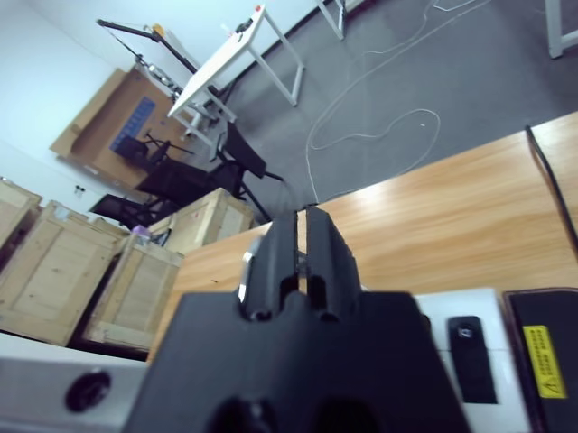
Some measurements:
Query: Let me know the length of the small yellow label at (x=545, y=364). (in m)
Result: 0.045
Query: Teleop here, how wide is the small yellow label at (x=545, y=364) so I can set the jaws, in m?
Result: 0.015
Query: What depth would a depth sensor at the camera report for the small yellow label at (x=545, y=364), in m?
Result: 0.171
